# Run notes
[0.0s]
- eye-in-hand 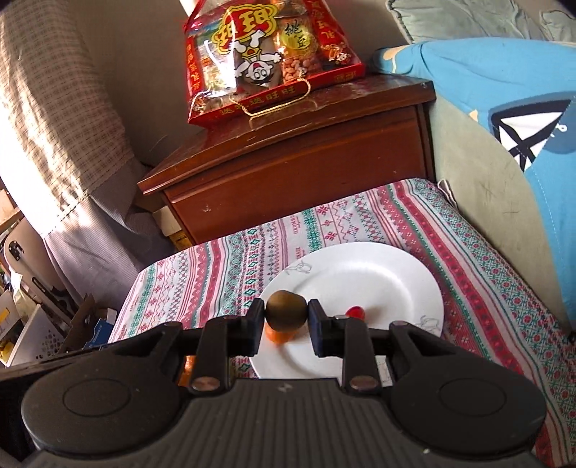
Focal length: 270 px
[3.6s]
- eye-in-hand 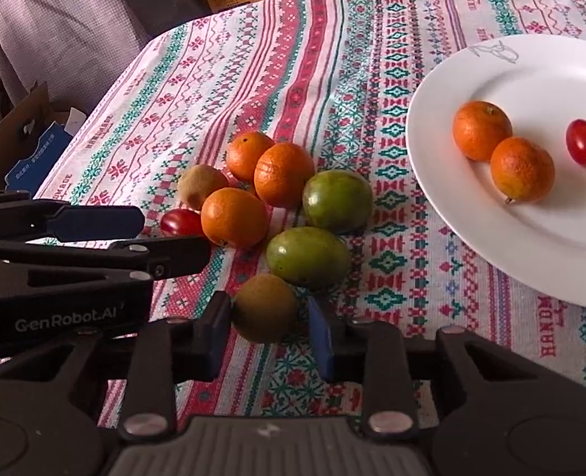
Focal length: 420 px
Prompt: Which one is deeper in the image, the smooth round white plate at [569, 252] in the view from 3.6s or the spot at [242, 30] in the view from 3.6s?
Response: The spot at [242, 30] in the view from 3.6s

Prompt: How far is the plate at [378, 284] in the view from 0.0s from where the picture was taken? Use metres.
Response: 0.278 m

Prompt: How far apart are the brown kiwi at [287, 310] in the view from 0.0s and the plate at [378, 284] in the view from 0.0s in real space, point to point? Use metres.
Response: 0.173 m

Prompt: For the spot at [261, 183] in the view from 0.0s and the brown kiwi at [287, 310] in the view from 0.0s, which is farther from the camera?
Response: The spot at [261, 183] in the view from 0.0s

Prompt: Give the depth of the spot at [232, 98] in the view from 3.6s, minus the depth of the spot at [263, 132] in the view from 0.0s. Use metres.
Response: -0.049 m

